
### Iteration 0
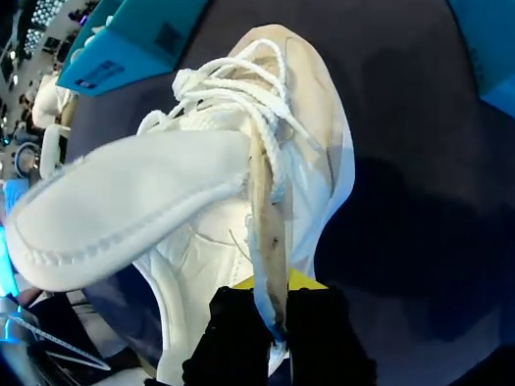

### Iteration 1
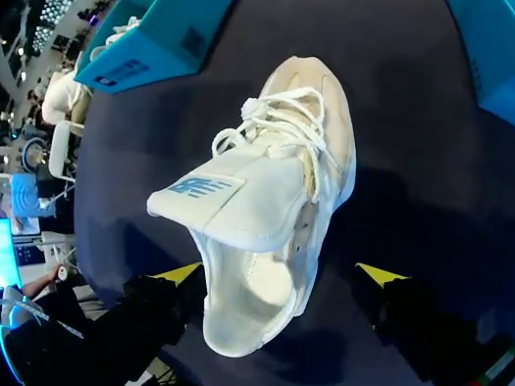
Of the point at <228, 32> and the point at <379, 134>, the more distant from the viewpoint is the point at <228, 32>.

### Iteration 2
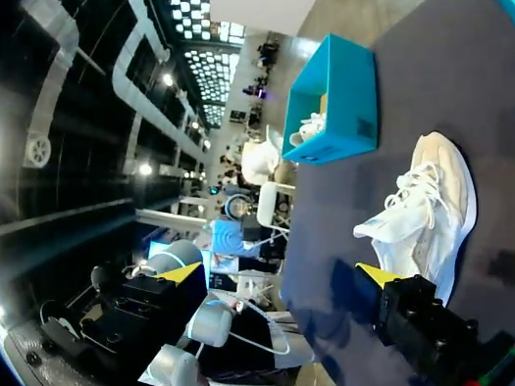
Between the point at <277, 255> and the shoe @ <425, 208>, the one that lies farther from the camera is the point at <277, 255>.
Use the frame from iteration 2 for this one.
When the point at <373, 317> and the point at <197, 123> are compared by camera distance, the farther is the point at <197, 123>.
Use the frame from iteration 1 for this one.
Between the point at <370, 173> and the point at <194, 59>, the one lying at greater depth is the point at <194, 59>.
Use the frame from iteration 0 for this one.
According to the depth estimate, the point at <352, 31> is 17cm from the camera.
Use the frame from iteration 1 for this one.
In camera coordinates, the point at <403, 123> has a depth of 17cm.
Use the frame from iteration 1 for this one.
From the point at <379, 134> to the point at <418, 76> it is 10cm.
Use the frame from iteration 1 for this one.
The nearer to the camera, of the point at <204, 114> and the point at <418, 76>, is the point at <418, 76>.
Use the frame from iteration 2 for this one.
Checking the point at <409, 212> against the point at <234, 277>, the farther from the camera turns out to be the point at <234, 277>.
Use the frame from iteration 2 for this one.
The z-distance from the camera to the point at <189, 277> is 9cm.
